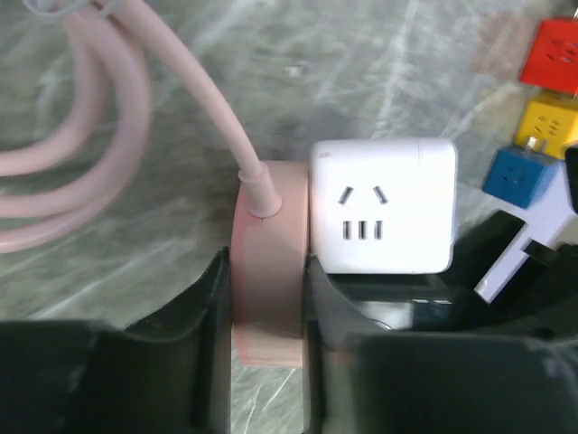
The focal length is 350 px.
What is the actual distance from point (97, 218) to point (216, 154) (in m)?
0.063

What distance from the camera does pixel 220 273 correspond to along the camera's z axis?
0.116 metres

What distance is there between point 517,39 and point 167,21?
33.9 centimetres

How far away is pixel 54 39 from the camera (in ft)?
0.384

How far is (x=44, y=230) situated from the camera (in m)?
0.129

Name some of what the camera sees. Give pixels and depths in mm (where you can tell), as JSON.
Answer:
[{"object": "round pink plug", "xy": [268, 236], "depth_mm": 130}, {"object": "thick pink cable", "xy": [194, 76]}, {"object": "white cube socket", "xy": [382, 205], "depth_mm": 133}]

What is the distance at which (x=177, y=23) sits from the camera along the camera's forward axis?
139 millimetres

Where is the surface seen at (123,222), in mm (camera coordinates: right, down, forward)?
(-77, 2, 164)

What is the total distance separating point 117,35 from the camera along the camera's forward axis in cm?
9.4

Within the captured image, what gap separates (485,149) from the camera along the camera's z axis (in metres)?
0.410

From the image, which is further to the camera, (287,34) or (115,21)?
(287,34)

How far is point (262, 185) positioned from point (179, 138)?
64 millimetres

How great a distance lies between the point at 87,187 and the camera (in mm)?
122

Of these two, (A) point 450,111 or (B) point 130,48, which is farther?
(A) point 450,111

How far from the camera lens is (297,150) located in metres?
0.215

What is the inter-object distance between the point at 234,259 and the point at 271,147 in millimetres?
91

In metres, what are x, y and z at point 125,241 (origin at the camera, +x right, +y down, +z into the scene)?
(-0.078, 0.011, 0.170)
